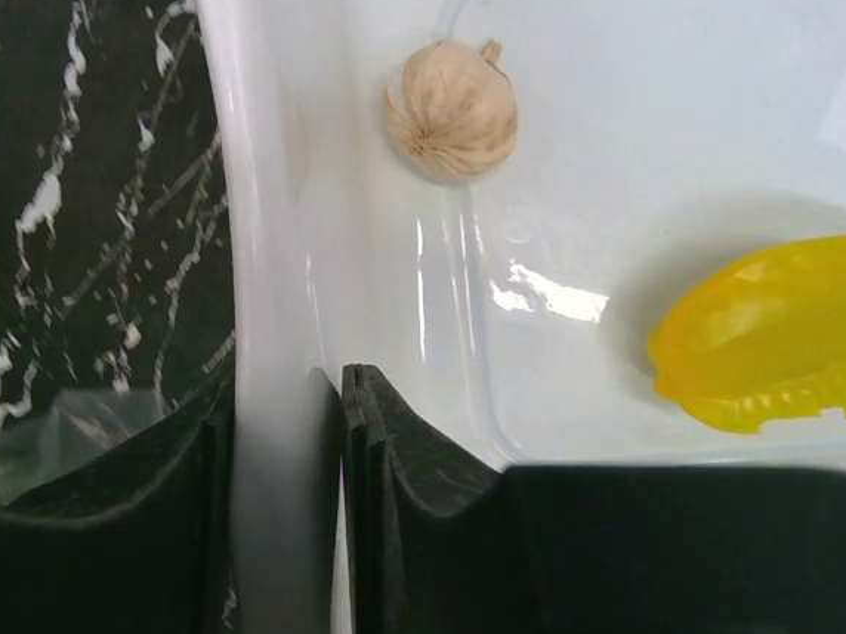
What forward advance puts the fingertips level with the garlic bulb? Answer: 116 mm
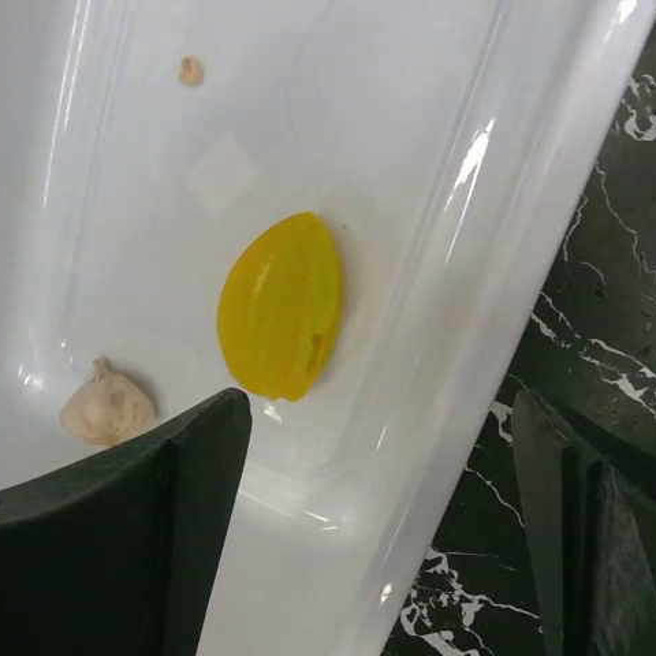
What forward advance puts the fingertips level with the garlic bulb at pixel [107, 413]? Answer: 101 mm
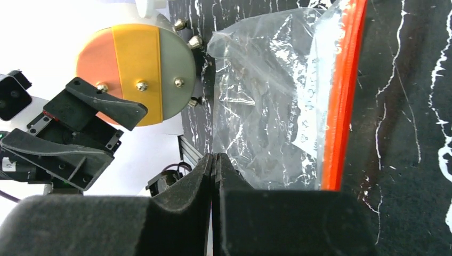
What forward advance puts the fingertips level with the white label at pixel [8, 166]? Answer: 82 mm
